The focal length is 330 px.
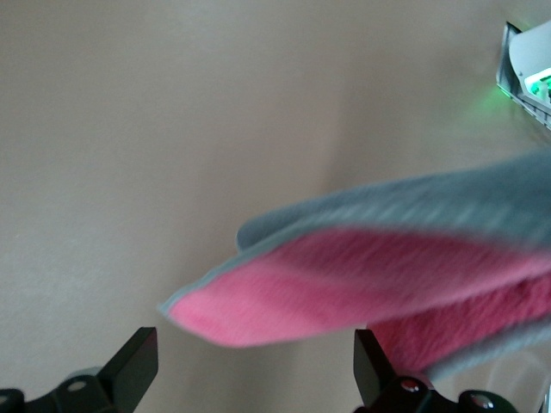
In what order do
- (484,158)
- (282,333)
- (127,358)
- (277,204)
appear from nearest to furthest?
(127,358), (282,333), (277,204), (484,158)

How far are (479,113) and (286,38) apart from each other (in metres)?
0.427

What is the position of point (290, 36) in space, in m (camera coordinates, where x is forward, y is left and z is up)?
(0.518, -0.019, 0.272)

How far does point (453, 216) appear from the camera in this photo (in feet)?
0.494

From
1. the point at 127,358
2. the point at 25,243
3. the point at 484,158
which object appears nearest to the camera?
the point at 127,358

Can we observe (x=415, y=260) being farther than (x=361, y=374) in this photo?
Yes

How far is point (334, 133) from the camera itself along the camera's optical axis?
0.518 metres

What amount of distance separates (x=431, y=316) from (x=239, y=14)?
1.614ft

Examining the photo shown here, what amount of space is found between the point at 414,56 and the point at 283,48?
27.7 centimetres

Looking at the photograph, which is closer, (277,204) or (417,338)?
(417,338)

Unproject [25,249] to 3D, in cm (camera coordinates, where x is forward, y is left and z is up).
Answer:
(33.9, 25.9, -4.1)

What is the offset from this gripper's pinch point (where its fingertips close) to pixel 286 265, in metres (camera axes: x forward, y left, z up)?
(0.017, -0.015, 0.032)

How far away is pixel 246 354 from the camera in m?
0.407

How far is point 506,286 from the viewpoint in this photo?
151 mm

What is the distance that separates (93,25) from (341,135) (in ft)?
1.189

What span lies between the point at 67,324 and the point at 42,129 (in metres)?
0.213

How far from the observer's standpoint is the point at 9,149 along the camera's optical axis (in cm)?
34.8

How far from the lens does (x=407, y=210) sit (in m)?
0.157

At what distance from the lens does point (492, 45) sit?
0.728m

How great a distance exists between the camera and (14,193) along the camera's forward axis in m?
0.343

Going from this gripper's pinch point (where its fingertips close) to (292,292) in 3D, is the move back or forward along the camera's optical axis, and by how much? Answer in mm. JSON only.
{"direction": "forward", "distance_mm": 25}

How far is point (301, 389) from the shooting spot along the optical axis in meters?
0.426

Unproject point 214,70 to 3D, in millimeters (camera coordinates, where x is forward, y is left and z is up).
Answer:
(457, 87, 192)

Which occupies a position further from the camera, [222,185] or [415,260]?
[222,185]

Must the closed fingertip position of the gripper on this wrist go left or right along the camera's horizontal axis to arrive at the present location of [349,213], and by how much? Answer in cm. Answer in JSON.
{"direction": "right", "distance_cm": 4.6}

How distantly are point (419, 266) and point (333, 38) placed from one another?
0.504 meters

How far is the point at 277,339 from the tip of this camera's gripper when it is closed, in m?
0.053
